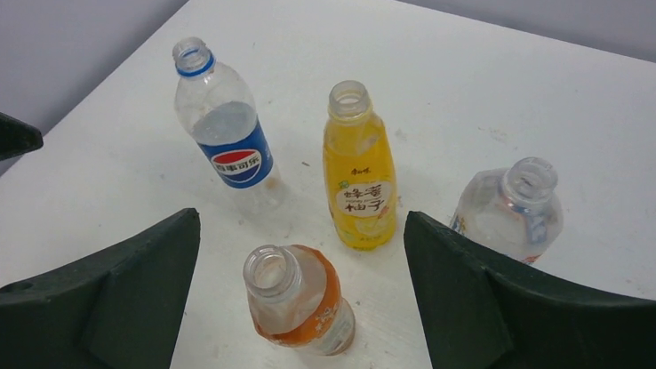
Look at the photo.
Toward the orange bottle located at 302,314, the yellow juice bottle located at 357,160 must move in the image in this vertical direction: down.
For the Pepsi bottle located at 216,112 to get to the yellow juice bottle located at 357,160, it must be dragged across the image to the right.
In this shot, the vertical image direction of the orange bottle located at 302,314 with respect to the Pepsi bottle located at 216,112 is down.
